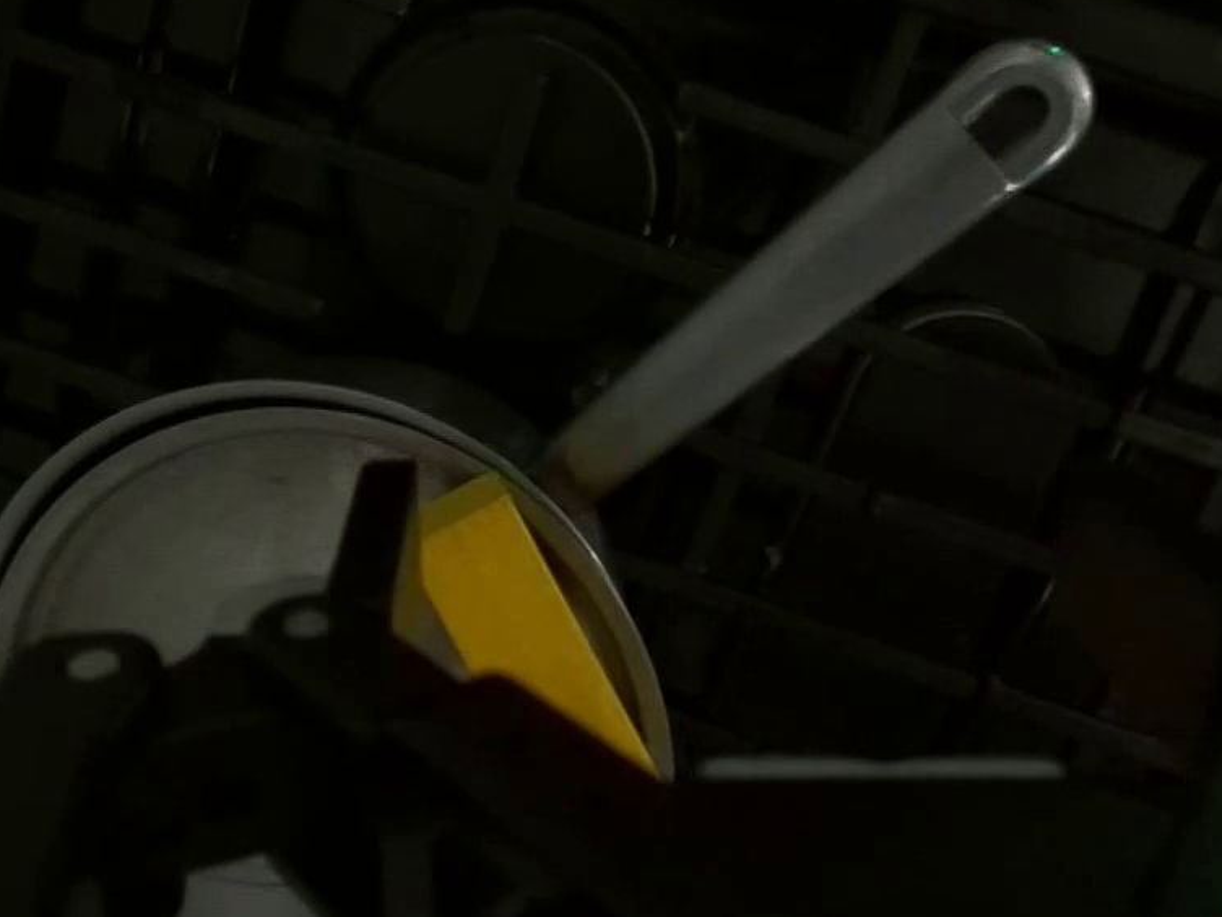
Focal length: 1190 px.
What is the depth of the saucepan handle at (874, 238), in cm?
26.8
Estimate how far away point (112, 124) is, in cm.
41.7
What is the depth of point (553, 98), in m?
0.405
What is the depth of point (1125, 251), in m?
0.362
